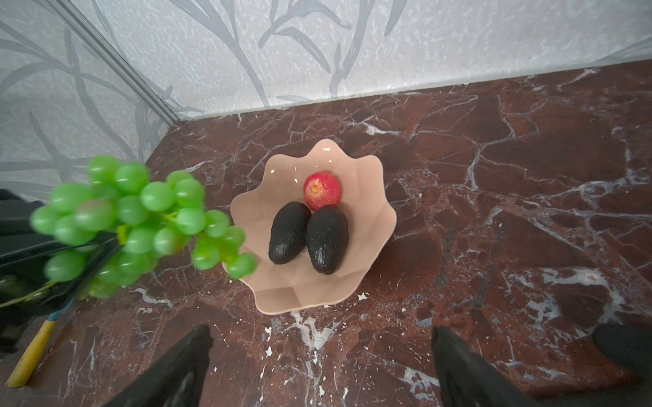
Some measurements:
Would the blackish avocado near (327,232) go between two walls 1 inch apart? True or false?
false

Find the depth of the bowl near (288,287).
12.3 inches

